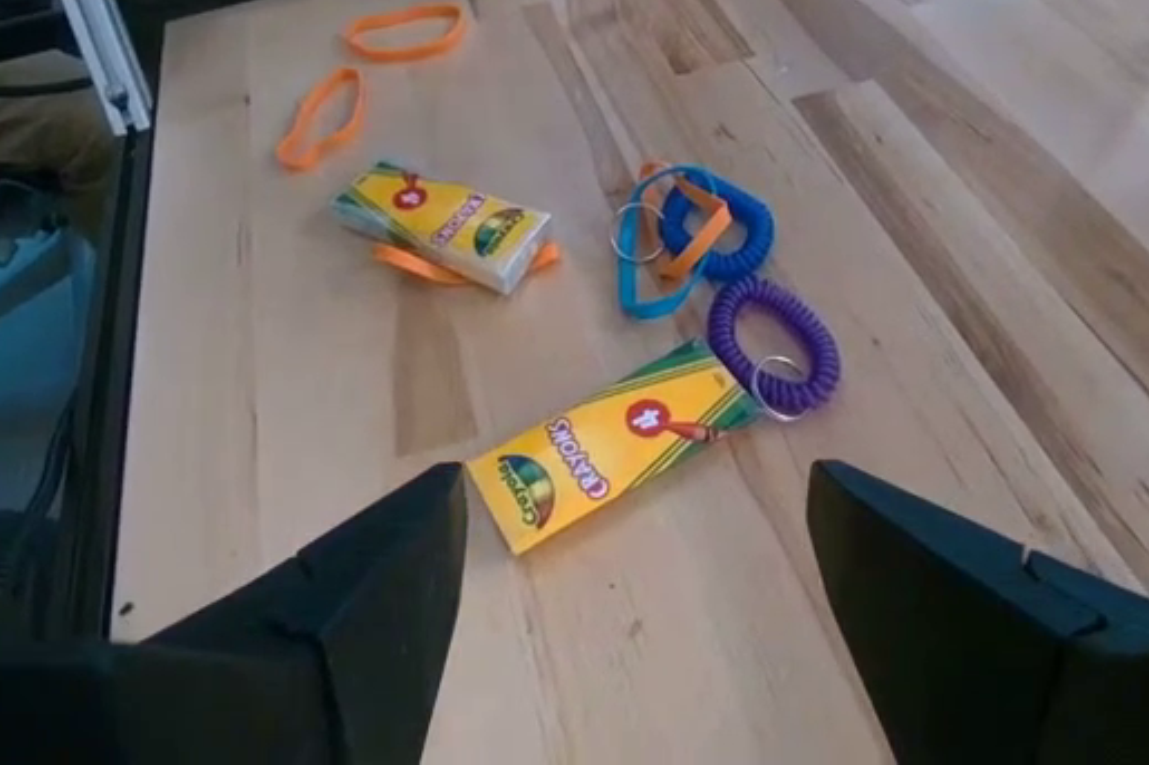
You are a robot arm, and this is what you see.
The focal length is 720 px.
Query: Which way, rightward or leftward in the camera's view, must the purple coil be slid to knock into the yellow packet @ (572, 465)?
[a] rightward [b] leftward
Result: b
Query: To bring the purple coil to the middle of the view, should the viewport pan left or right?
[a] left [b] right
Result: b
